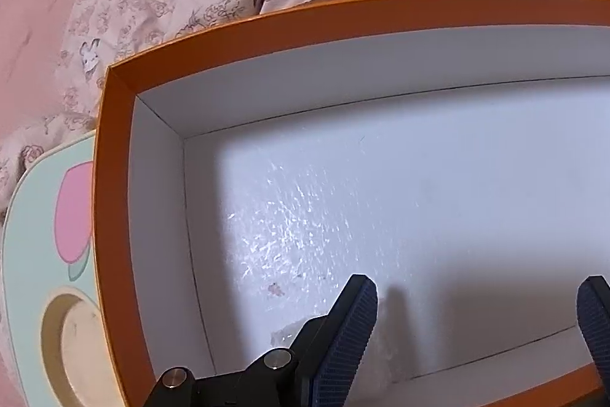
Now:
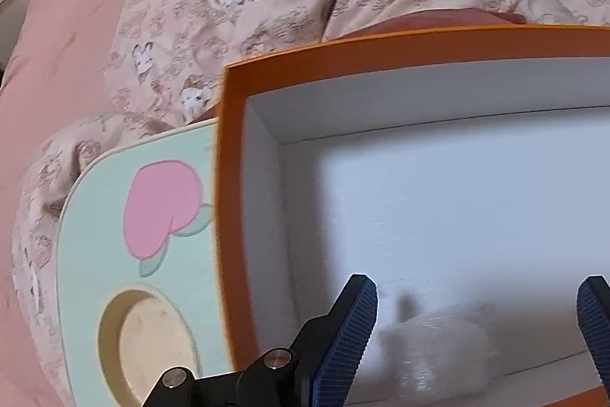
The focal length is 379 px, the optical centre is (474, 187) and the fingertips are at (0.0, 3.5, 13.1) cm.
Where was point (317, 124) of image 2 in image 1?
[221, 114]
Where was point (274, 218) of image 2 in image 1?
[173, 215]
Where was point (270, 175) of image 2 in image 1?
[169, 171]
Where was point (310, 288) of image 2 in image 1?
[213, 286]
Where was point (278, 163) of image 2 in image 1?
[180, 159]
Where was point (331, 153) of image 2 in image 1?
[235, 143]
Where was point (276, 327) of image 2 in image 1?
[171, 327]
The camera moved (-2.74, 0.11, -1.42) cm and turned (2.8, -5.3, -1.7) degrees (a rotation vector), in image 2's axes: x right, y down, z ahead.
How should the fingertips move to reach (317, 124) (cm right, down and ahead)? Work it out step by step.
Same point in image 1: (221, 114)
Lens distortion: too large to triangulate
Estimated depth ≈ 15.5 cm
Right of the camera ≈ -6.9 cm
Down from the camera ≈ -2.8 cm
From the fingertips = (right, down, depth) - fingertips = (-6.9, -2.8, 15.5) - (0.0, 3.5, 13.1) = (-6.9, -6.3, 2.4) cm
Between the fingers? no
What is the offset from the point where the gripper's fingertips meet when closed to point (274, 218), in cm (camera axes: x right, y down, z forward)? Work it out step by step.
Same point in image 1: (173, 215)
Lens distortion: too large to triangulate
Estimated depth ≈ 13.9 cm
Right of the camera ≈ -8.2 cm
Down from the camera ≈ 1.3 cm
From the fingertips = (right, down, depth) - fingertips = (-8.2, 1.3, 13.9) - (0.0, 3.5, 13.1) = (-8.2, -2.2, 0.8) cm
Between the fingers? no
